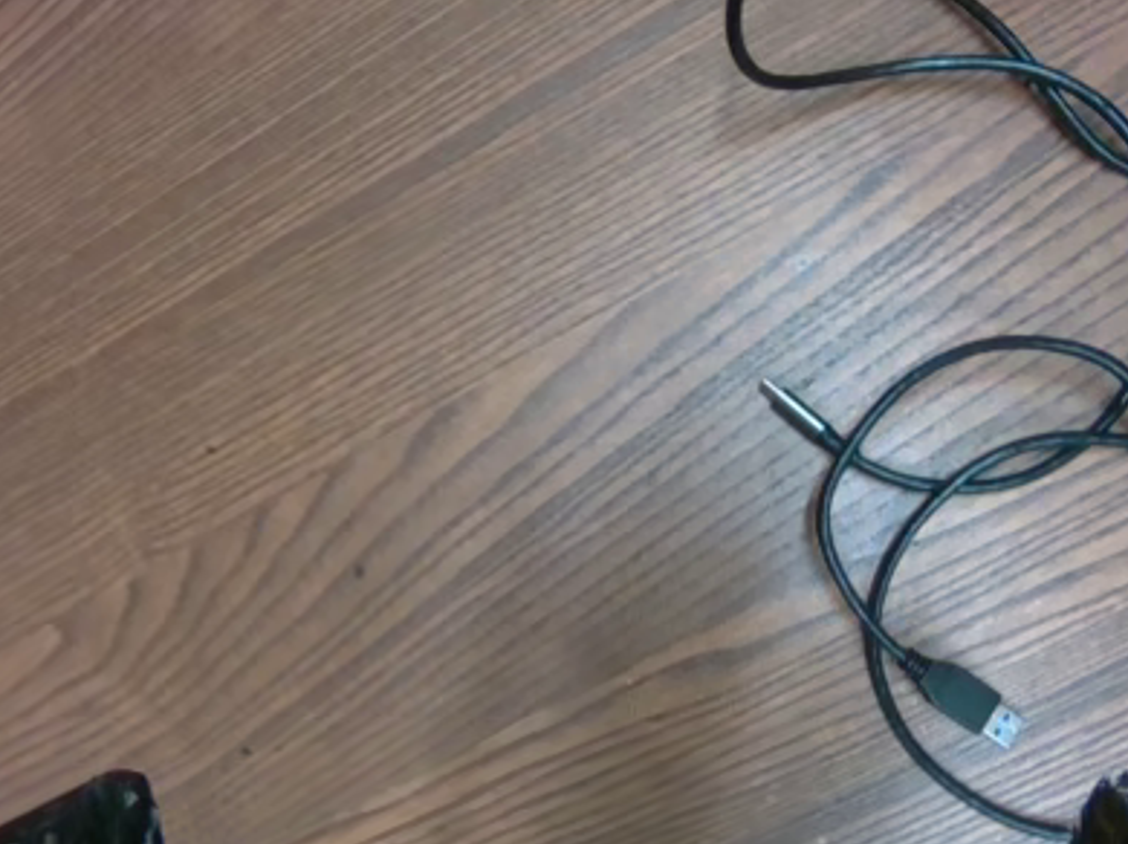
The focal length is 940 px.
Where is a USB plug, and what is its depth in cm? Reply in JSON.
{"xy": [958, 695], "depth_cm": 32.0}
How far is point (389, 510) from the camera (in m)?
0.360
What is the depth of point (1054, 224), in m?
0.329
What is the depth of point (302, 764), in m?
0.361
